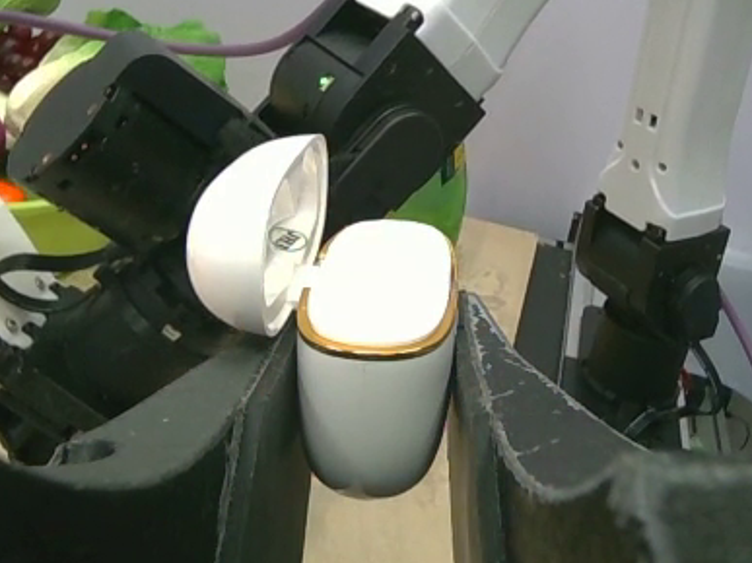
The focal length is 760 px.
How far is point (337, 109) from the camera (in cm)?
28.6
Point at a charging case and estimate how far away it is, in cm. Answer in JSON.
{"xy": [370, 296], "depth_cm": 11.2}
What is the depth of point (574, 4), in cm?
73.3
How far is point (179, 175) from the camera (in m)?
0.267
